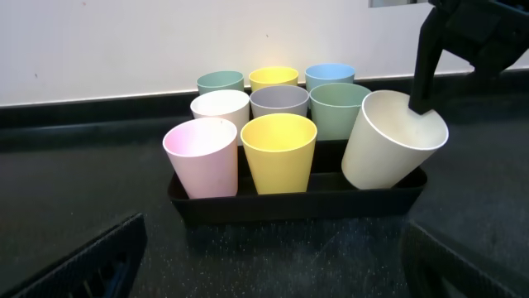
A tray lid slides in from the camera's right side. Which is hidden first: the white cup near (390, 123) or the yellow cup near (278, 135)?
the white cup
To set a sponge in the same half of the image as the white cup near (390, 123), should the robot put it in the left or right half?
right
